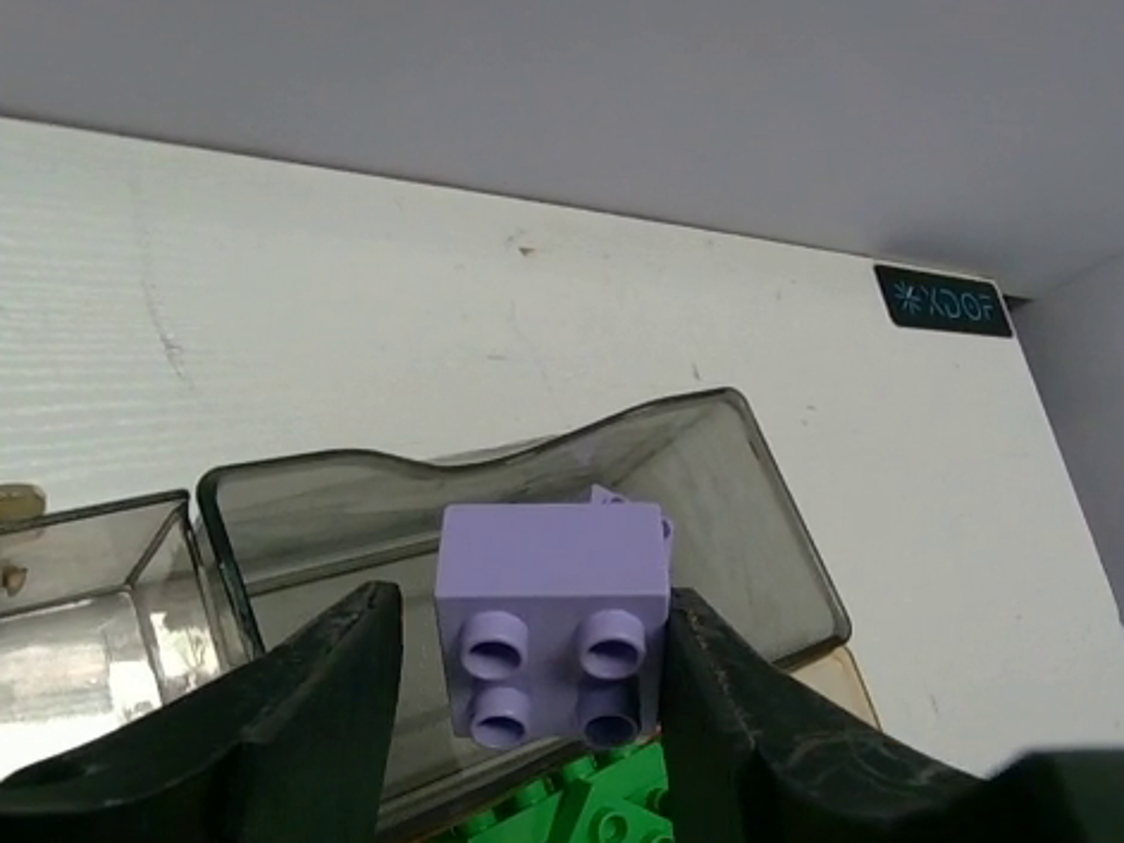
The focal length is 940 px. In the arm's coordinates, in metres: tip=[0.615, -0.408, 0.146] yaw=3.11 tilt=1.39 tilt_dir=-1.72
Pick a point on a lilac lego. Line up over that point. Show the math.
Lilac lego: pixel (547, 588)
Where the gripper would land: (526, 606)
Offset right in the picture ≈ -0.009 m (as if seen from straight overhead; perspective puts the point's pixel right of the landing spot)
Offset up in the picture ≈ -0.004 m
Picture right, in the arm's axes = (cos(yaw), sin(yaw)) = (cos(3.11), sin(3.11)) = (-1.000, 0.032)
Picture up, in the arm's axes = (-sin(yaw), cos(yaw)) = (-0.032, -1.000)
Move = offset right × picture right + offset up × picture up = -0.009 × (-1.000, 0.032) + (-0.004) × (-0.032, -1.000) = (0.009, 0.004) m
Target = tip + move = (0.615, -0.408) + (0.009, 0.004) = (0.624, -0.404) m
Distance to move = √(0.009² + 0.004²) = 0.010 m
Lined up before the move (within 0.02 m)? 0.010 < 0.02, so yes
